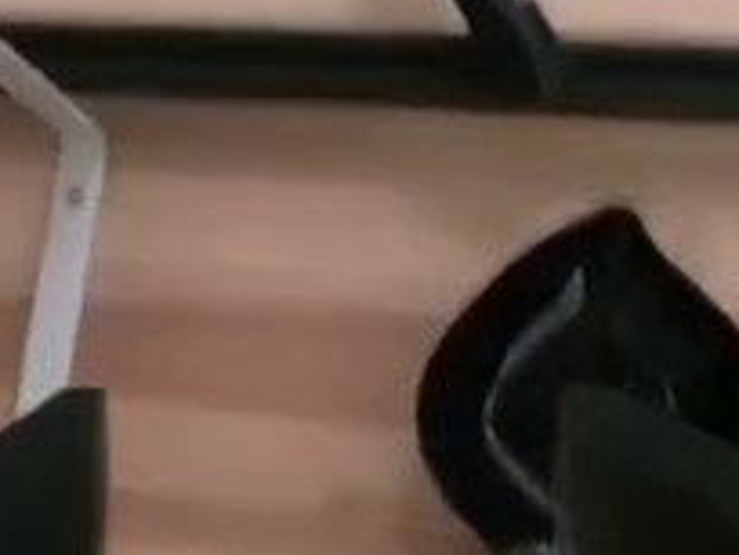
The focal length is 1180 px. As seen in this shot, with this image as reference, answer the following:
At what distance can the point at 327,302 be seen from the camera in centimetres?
35.8

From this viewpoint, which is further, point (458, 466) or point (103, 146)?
point (103, 146)

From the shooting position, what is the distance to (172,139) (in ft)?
1.22

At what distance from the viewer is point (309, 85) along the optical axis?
35.9cm

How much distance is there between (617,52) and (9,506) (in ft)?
0.96

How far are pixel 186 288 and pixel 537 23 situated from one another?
0.428 ft

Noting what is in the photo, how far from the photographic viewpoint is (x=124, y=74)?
0.36 metres

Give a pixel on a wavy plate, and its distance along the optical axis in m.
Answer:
(498, 360), 0.329 m

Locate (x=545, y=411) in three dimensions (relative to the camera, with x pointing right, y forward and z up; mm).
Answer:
(47, 330, -36)

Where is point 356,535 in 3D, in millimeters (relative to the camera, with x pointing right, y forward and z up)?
(-5, 346, -74)

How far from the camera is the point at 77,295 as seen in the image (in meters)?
0.36

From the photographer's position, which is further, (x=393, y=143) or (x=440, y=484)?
(x=393, y=143)

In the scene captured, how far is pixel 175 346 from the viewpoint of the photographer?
360 mm

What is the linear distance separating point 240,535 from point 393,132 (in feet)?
0.42

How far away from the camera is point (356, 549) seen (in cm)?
34.5

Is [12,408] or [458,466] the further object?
[12,408]

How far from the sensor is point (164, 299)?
0.36m

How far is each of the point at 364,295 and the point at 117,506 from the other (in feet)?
0.32
